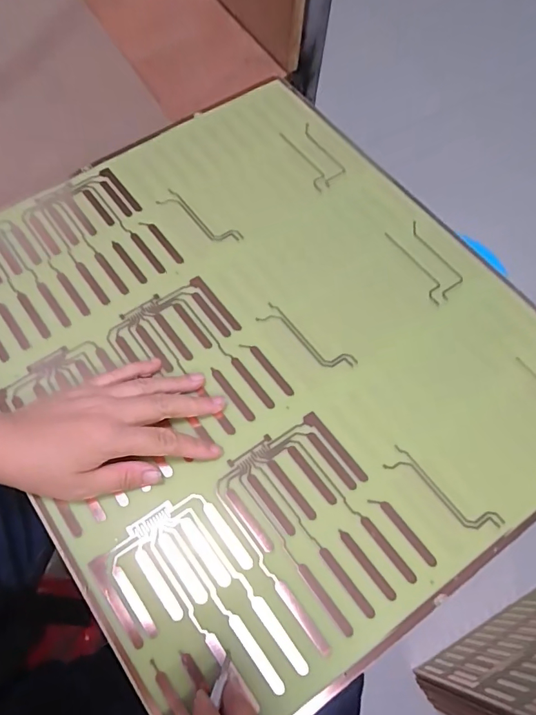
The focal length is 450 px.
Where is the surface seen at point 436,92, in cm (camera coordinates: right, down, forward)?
(61.3, -94.7, 200.2)

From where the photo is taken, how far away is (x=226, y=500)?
314 millimetres

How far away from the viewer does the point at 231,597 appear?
278 mm

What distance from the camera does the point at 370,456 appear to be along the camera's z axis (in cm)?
34.2

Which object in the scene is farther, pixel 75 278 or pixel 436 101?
pixel 436 101

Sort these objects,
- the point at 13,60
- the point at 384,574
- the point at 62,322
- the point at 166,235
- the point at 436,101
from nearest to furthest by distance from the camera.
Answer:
the point at 384,574 < the point at 62,322 < the point at 166,235 < the point at 13,60 < the point at 436,101

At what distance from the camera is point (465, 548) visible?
12.23 inches

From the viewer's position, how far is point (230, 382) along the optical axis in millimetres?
367

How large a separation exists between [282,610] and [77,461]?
0.556ft

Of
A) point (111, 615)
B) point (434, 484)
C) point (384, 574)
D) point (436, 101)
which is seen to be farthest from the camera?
point (436, 101)

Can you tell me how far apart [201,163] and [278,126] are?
89 millimetres

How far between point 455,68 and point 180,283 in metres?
1.904

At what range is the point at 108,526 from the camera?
0.297 m

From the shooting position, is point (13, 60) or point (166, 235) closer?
point (166, 235)

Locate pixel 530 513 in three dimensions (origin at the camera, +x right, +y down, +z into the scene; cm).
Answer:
(18.6, 11.7, 33.1)

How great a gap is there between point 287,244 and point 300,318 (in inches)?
3.08

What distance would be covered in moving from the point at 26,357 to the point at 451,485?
346mm

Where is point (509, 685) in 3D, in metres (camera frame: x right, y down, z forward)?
(0.274, 0.380, 0.486)

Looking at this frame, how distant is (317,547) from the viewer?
11.87 inches

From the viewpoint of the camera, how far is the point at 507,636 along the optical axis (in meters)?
0.608

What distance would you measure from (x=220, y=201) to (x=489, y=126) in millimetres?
1899

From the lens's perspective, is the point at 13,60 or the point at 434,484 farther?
the point at 13,60

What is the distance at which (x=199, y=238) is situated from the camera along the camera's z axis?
1.434 ft
